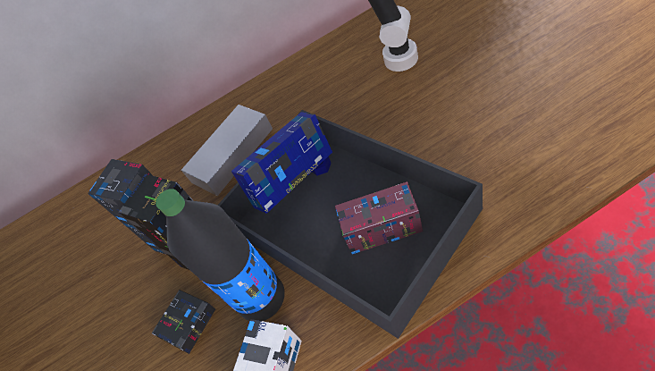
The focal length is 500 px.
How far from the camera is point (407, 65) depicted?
105.2 cm

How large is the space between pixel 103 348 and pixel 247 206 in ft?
1.160

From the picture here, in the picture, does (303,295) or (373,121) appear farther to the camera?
(373,121)

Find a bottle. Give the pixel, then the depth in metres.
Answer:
(221, 256), 0.656 metres

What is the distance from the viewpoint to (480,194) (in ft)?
2.587

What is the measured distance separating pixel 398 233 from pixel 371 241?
0.152 feet

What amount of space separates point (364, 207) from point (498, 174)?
248mm

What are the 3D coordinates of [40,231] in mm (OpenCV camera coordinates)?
(-621, 99, 1077)

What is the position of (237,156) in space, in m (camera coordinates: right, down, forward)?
(-0.183, -0.058, 1.008)

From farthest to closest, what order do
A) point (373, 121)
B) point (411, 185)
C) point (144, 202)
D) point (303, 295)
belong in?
1. point (373, 121)
2. point (411, 185)
3. point (303, 295)
4. point (144, 202)

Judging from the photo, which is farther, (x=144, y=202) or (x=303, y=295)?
(x=303, y=295)

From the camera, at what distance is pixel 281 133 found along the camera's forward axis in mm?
890

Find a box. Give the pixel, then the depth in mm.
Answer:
[227,149], 1001 mm

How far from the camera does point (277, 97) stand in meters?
1.121

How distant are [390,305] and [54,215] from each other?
30.63 inches

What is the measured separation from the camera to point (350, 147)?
95.2 centimetres

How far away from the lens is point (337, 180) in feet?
3.094

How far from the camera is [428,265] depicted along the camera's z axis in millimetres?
724

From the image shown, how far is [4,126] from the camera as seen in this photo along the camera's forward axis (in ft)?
3.530
